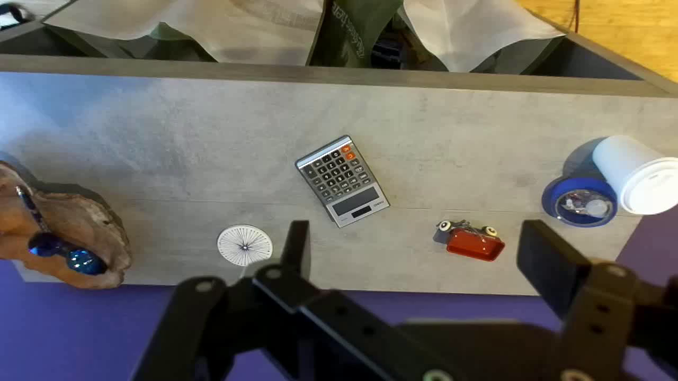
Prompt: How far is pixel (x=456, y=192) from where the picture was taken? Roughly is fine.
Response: About 68 centimetres

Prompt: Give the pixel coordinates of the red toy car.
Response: (x=475, y=245)

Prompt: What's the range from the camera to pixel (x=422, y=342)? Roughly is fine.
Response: About 9 centimetres

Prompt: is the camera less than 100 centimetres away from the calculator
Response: Yep

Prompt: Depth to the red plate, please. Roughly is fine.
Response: Can't see any red plate

